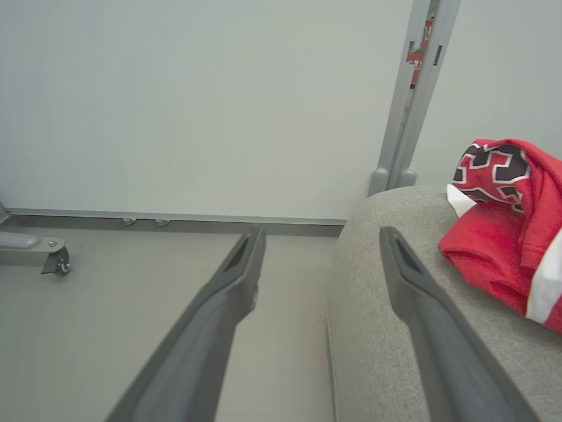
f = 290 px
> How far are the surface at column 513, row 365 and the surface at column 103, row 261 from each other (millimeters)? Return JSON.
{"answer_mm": 884}
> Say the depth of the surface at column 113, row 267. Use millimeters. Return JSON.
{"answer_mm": 777}
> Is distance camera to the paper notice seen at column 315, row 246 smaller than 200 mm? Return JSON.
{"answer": null}
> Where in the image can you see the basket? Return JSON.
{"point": null}
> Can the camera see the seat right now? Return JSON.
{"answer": true}
